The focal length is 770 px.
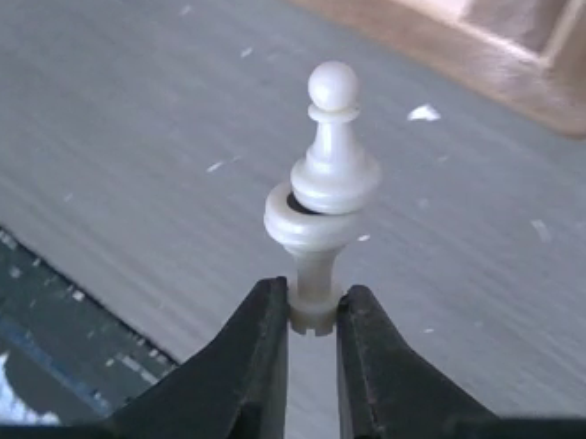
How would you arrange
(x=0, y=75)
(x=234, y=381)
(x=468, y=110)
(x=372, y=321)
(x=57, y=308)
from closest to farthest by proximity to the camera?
(x=234, y=381) < (x=372, y=321) < (x=468, y=110) < (x=0, y=75) < (x=57, y=308)

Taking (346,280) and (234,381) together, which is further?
(346,280)

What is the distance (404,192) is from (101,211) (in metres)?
0.17

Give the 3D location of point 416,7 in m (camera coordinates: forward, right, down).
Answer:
(0.262, 0.043, -0.073)

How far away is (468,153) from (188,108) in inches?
5.22

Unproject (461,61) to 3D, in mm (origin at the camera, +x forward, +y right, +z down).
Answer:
(261, 58, -55)

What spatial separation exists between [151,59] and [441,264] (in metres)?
0.16

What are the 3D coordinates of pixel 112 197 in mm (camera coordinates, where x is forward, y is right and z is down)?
(397, -92, -12)

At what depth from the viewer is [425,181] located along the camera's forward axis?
1.023ft

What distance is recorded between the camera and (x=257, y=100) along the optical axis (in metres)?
0.34

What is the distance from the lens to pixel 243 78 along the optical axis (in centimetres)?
33.6

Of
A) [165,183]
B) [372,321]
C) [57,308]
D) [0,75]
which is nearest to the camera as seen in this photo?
[372,321]

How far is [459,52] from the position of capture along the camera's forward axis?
0.855 ft

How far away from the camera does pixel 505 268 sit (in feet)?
1.01

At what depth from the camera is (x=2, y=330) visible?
474 mm

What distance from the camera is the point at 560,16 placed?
0.24 m

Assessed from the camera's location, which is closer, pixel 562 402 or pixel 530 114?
pixel 530 114

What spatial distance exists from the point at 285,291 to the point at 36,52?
298 millimetres

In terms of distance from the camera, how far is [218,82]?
13.49 inches

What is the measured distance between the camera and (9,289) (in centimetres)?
46.0

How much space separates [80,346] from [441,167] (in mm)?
248

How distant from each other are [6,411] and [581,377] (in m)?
0.36

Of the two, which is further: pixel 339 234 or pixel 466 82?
pixel 466 82
